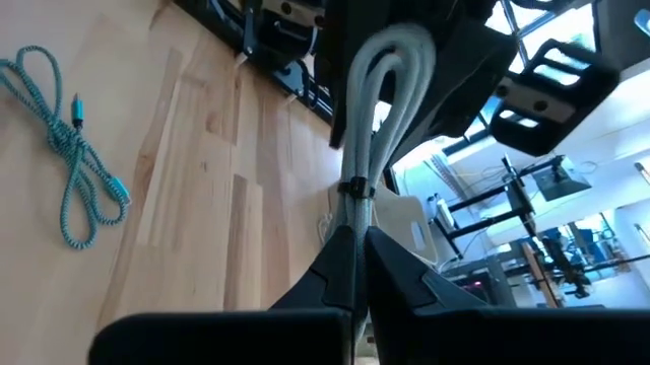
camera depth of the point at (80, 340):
209 mm.
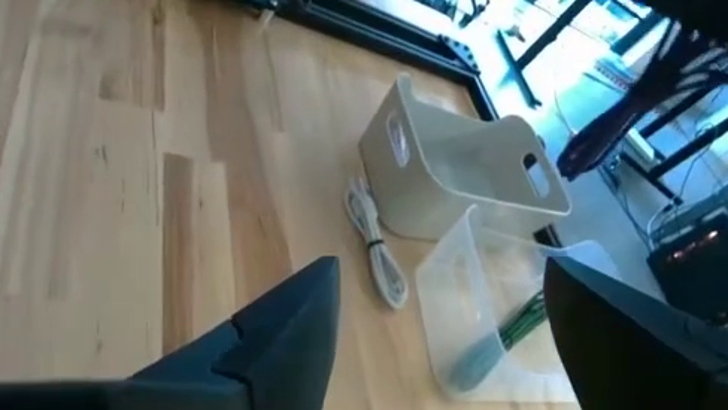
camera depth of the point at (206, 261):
330 mm.
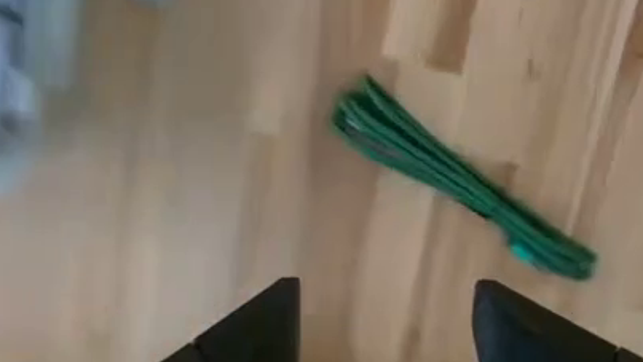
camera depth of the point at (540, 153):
283 mm.
